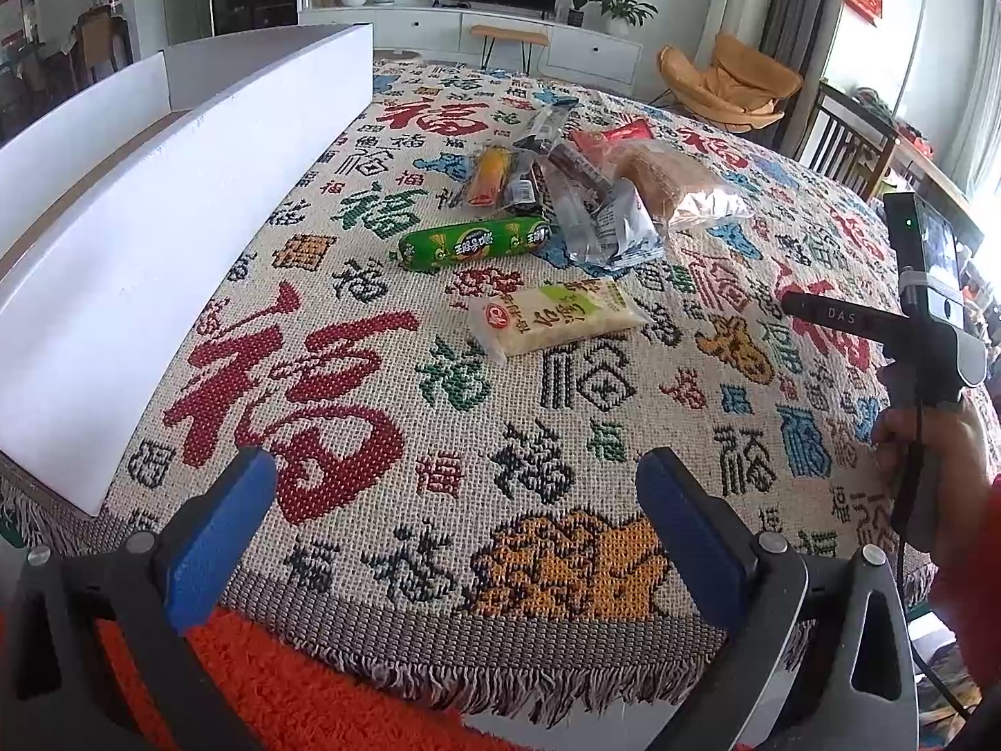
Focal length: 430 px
[INFO] the pale yellow packet breadth (cm): 3.3
[INFO] pixel of the long white open box: (124, 240)
[INFO] orange snack position in the image: (491, 176)
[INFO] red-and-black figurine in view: No
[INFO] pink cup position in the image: Not in frame
